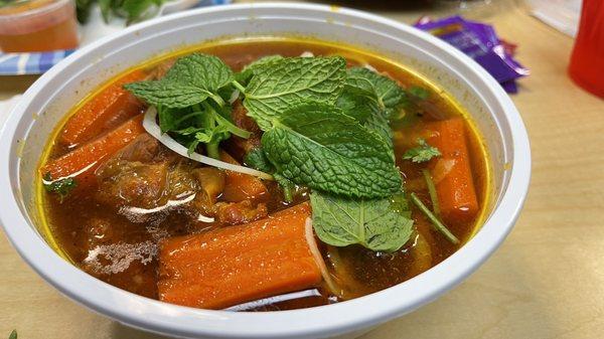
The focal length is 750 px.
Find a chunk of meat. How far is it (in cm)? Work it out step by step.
Location: (145, 176)
Opposite edges: (98, 179), (191, 173)
Size in pixels = √((191 − 98)² + (179 − 173)²) = 93 px
Actual size ≈ 3.5 cm
Distance = focal length × actual size / size in pixels = 750 × 3.5 / 93 = 28.2 cm
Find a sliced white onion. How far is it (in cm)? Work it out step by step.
Location: (193, 155)
Opposite edges: (143, 124), (272, 179)
Size in pixels = √((272 − 143)² + (179 − 124)²) = 140 px
Actual size ≈ 5.3 cm
Distance = focal length × actual size / size in pixels = 750 × 5.3 / 140 = 28.4 cm
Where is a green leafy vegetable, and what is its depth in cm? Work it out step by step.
Location: (330, 153)
Opposite edges: (271, 129), (400, 180)
Size in pixels = √((400 − 271)² + (180 − 129)²) = 139 px
Actual size ≈ 4.8 cm
Distance = focal length × actual size / size in pixels = 750 × 4.8 / 139 = 25.9 cm
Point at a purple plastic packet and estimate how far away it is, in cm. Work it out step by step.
Location: (478, 47)
Opposite edges: (421, 20), (523, 75)
Size in pixels = √((523 − 421)² + (75 − 20)²) = 116 px
Actual size ≈ 6.3 cm
Distance = focal length × actual size / size in pixels = 750 × 6.3 / 116 = 40.7 cm
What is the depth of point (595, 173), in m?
0.335
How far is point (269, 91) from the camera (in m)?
0.274
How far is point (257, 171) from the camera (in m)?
0.274
